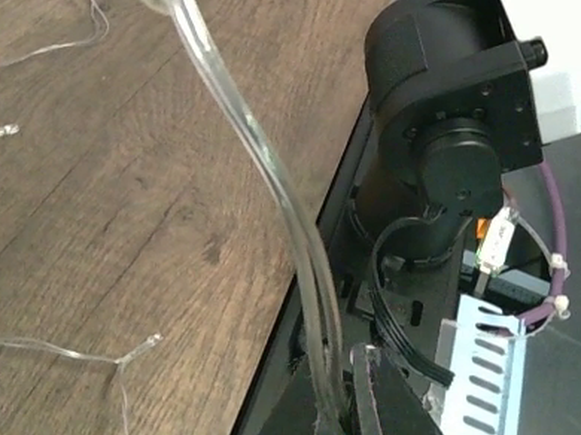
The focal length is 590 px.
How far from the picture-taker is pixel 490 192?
243 millimetres

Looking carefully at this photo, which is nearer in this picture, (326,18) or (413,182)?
(413,182)

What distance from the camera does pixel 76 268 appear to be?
0.984ft

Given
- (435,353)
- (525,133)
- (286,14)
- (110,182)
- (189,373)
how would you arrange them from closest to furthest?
(525,133) < (189,373) < (435,353) < (110,182) < (286,14)

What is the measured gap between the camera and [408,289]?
31.8 centimetres

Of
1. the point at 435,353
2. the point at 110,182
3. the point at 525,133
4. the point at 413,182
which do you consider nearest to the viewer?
the point at 525,133

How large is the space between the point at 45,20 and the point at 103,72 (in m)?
0.060

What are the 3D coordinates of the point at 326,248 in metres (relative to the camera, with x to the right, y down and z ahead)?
(0.021, 0.017, 0.333)

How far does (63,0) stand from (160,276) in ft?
0.737

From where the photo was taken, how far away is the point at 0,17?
1.263ft

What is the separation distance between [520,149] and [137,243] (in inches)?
7.73

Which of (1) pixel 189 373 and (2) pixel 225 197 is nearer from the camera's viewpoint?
(1) pixel 189 373

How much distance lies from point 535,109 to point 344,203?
0.151 meters

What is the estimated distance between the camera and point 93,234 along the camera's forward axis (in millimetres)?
312

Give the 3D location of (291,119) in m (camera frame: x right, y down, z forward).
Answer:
(0.001, -0.065, 0.387)

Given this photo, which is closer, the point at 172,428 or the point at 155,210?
the point at 172,428

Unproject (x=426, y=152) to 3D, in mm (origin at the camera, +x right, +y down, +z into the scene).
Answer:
(54, -26, 226)

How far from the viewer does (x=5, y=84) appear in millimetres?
354

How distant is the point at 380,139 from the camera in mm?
235

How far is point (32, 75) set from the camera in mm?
363

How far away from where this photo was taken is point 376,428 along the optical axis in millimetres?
69

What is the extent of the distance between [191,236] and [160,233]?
0.016 meters

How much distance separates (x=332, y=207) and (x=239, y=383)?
0.118 metres
